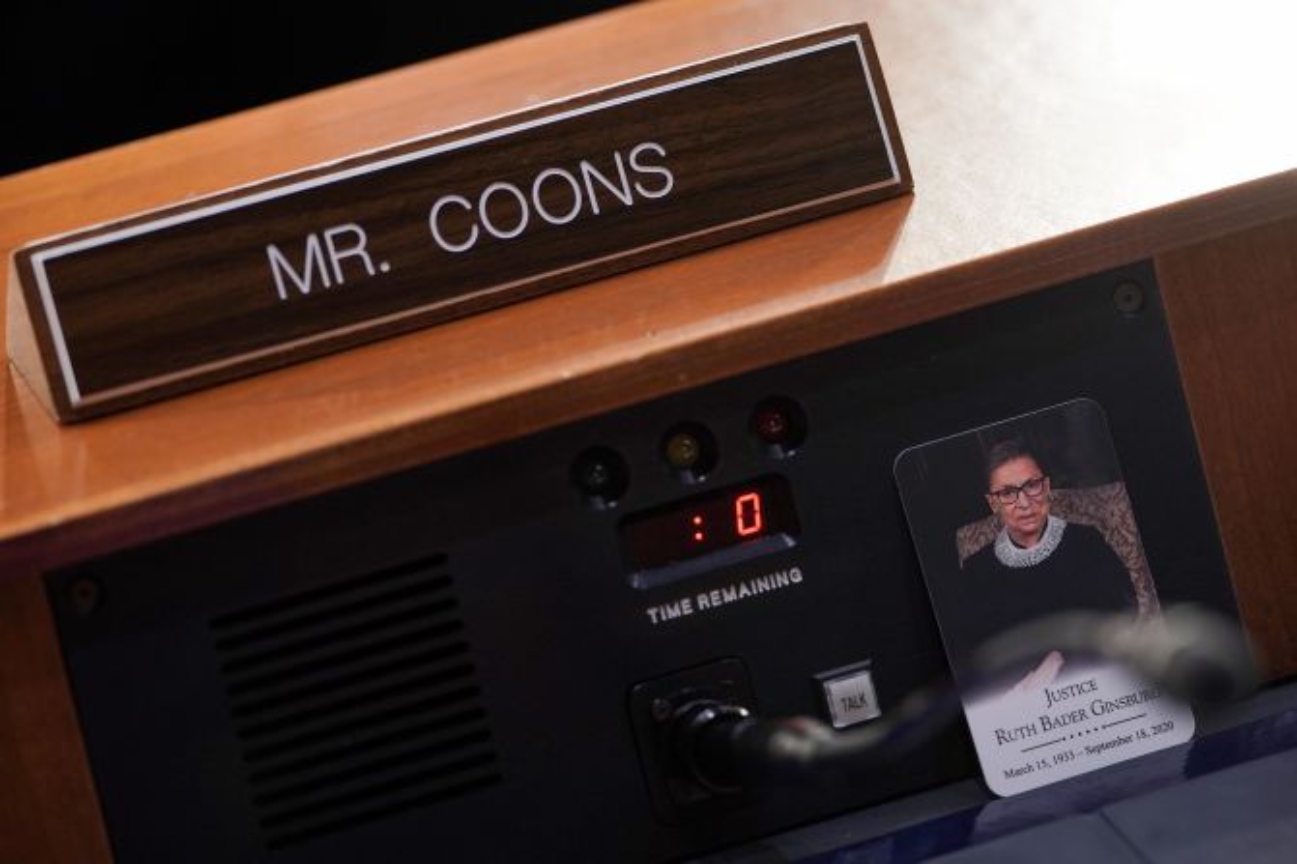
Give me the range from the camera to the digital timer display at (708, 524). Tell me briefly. It's 903 mm away.
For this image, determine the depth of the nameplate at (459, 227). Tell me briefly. 883 mm from the camera.
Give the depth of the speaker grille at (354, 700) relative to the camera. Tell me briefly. About 891 mm from the camera.
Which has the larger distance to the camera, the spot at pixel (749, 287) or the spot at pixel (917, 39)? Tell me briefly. The spot at pixel (917, 39) is more distant.
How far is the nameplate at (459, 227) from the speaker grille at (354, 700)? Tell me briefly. approx 154 mm
